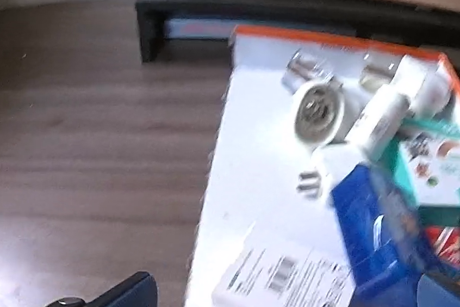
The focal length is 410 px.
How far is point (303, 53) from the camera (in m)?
0.402
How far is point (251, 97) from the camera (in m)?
0.382
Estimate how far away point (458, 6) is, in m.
0.409
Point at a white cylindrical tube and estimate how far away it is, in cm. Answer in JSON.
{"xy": [379, 122], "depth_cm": 30.1}
